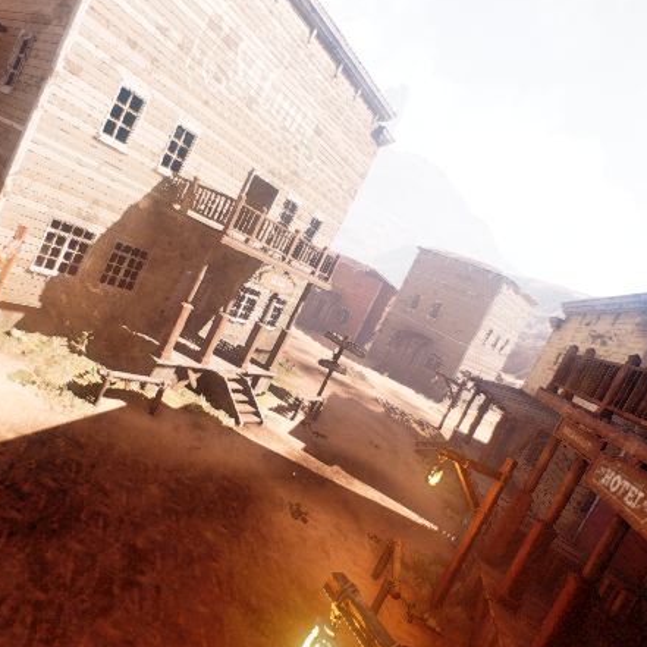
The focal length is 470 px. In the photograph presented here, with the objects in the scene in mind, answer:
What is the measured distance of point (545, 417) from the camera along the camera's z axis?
54.1 feet

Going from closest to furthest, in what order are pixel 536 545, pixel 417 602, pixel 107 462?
pixel 107 462, pixel 536 545, pixel 417 602

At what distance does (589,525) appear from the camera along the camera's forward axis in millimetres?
13625

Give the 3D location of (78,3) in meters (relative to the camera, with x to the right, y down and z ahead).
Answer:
(-5.54, -7.24, 9.63)

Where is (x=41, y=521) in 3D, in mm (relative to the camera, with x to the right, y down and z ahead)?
(-4110, 2868, 6585)

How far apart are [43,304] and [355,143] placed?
14.1 meters

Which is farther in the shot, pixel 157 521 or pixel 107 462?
pixel 107 462

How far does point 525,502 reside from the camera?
10.8 meters

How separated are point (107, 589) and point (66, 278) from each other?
871cm

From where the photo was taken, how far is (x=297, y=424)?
16.5 metres

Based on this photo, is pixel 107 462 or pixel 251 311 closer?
pixel 107 462

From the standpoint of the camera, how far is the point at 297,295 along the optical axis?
70.8 feet

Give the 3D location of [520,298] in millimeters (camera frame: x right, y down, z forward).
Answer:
(16236, -2262, 41586)

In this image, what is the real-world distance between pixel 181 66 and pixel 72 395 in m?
9.11

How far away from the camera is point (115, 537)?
7085mm

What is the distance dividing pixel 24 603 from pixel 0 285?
5.54 metres

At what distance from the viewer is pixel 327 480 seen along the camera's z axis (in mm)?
13319

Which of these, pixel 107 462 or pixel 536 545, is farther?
pixel 536 545

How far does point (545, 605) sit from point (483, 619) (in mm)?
1926

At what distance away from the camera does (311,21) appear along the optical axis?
591 inches

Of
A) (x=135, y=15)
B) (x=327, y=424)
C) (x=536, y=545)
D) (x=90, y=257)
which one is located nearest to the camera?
(x=536, y=545)

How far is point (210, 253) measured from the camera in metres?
12.4

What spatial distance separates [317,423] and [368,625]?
1485 centimetres
